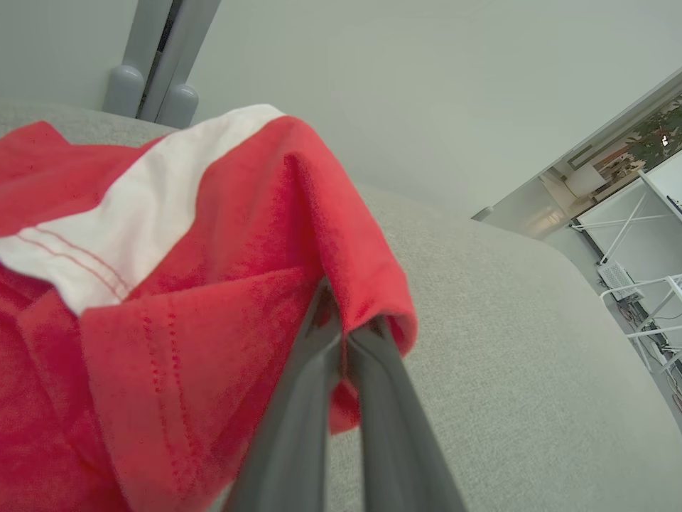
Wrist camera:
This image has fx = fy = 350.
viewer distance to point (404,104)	62.6 cm.
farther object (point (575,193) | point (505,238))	Point (575,193).
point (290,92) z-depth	53.2 cm.
